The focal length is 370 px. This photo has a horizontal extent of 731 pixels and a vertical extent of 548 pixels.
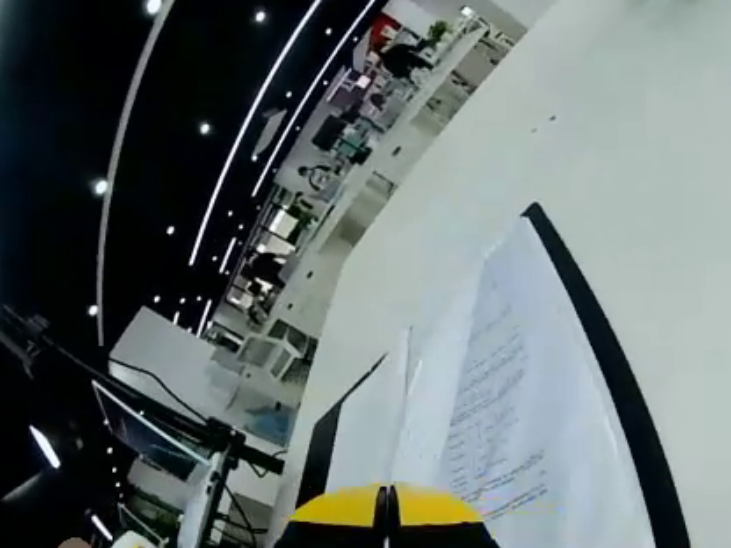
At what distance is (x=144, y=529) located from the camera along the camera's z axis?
99.8 cm

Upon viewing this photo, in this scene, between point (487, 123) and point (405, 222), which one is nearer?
point (487, 123)

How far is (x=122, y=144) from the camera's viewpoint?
2.394m

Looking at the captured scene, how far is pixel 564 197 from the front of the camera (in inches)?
11.45

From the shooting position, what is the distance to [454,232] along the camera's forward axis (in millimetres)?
491

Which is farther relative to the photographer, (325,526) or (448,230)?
(448,230)

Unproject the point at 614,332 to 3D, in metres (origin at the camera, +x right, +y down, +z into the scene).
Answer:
(0.141, 0.029, 0.175)

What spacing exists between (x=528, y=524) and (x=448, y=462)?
9.3cm

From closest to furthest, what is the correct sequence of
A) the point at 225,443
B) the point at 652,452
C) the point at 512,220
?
the point at 652,452 < the point at 512,220 < the point at 225,443

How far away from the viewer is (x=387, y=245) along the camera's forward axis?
0.813 m

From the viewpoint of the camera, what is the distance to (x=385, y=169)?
92.25 inches

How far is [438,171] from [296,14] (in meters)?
4.963

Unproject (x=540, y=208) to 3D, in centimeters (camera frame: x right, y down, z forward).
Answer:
(16.2, -6.6, 31.7)

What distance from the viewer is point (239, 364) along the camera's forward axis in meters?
3.538

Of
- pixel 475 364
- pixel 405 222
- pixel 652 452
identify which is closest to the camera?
pixel 652 452

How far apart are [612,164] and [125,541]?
435 millimetres

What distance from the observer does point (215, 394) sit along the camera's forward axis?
4030 mm

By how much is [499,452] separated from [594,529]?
88 millimetres

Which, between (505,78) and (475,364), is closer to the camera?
(475,364)

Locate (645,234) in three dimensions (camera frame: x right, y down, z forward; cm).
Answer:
(17.5, -3.2, 18.6)

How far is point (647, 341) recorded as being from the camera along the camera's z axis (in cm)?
15.1

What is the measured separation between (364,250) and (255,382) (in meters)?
2.843

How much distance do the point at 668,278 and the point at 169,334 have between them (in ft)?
16.565
